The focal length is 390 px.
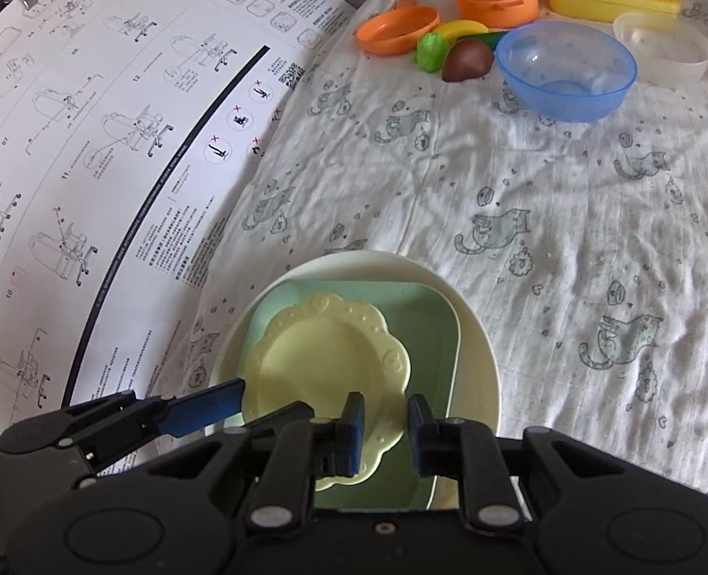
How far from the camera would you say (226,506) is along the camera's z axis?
0.06 m

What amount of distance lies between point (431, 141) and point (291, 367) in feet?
0.66

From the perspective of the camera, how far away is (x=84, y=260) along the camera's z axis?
12.73 inches

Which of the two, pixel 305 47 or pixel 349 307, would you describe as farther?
pixel 305 47

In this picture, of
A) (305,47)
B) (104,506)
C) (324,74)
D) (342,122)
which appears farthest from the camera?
(305,47)

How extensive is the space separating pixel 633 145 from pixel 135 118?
47.0 cm

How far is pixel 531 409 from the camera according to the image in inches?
6.96

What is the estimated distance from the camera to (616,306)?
6.93 inches

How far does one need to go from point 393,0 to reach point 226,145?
11.17 inches

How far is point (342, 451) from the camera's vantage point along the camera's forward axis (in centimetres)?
10.0

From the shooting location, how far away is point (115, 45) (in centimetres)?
34.1

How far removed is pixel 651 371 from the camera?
154 mm

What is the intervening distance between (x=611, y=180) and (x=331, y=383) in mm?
213

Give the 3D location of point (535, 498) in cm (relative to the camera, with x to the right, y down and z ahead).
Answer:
(3.8, 4.5, 6.7)

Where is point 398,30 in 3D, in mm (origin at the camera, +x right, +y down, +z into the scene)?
(44, -289, 363)

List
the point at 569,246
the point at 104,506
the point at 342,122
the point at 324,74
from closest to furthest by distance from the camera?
the point at 104,506 < the point at 569,246 < the point at 342,122 < the point at 324,74

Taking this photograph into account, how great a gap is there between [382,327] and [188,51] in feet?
1.44

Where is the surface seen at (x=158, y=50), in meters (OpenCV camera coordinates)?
(-0.245, -0.293, 0.365)

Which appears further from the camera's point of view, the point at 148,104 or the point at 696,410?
the point at 148,104

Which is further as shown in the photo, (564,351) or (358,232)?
(358,232)

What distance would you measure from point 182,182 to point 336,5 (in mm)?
411

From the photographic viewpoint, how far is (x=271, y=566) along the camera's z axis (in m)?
0.04

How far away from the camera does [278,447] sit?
7.9 cm
